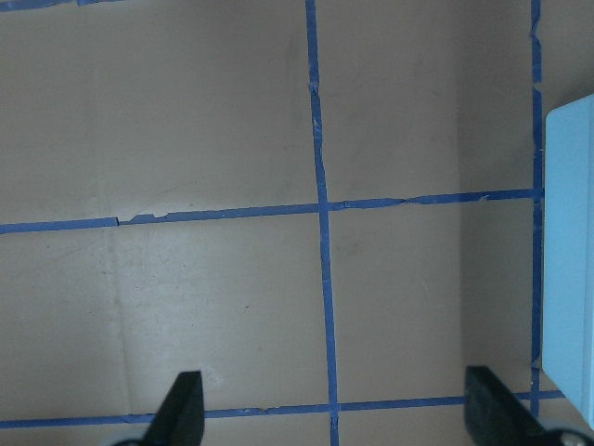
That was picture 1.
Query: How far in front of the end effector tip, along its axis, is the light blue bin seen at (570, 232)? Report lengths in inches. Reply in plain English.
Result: The gripper's remaining advance to be level with the light blue bin seen at (570, 232) is 10.9 in.
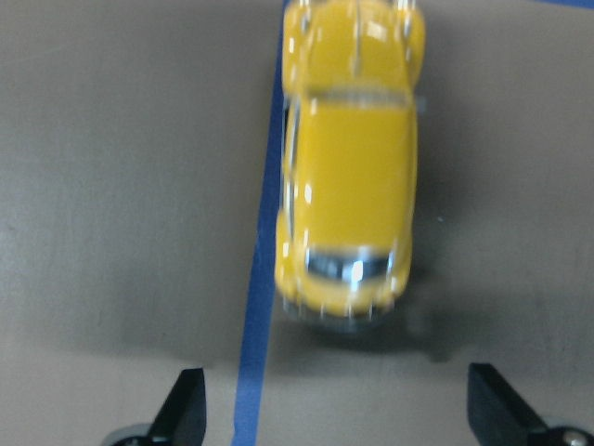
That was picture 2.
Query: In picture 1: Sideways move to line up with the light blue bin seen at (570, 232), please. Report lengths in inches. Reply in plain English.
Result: The left/right displacement of the light blue bin seen at (570, 232) relative to the tool tip is 10.2 in right.
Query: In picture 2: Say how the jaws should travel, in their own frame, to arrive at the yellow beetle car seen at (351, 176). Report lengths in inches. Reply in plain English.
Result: My fingers reach the yellow beetle car seen at (351, 176) once I move 0.1 in right, 2.9 in up and 0.8 in back.
